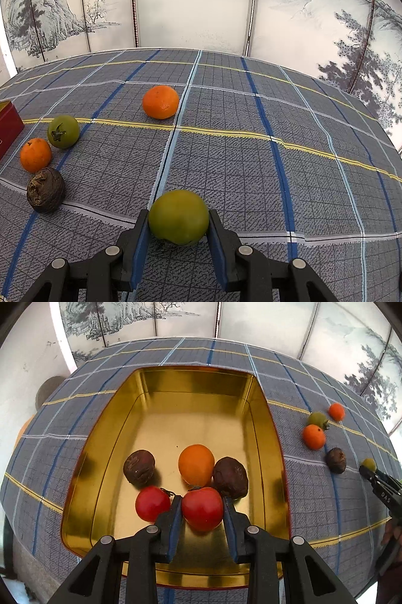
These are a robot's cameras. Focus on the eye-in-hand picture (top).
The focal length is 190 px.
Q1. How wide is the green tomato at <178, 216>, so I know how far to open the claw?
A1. I'd say 3.5 cm.

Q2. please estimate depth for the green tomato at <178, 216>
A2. It's 9.8 cm away.

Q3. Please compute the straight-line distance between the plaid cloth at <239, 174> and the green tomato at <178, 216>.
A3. 7.9 cm

